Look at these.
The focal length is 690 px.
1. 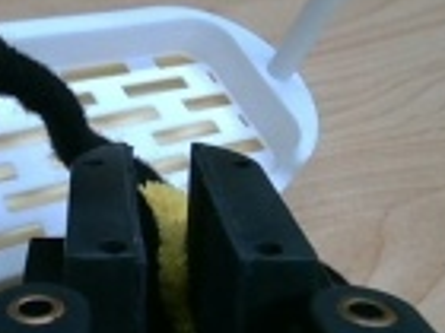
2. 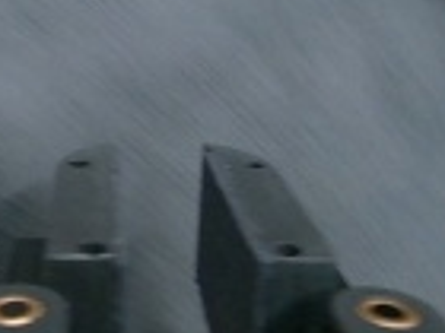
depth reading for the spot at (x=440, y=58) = 19 cm.
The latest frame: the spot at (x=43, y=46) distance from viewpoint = 13 cm.
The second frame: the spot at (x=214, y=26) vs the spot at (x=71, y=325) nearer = The spot at (x=71, y=325).
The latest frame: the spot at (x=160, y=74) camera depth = 14 cm.
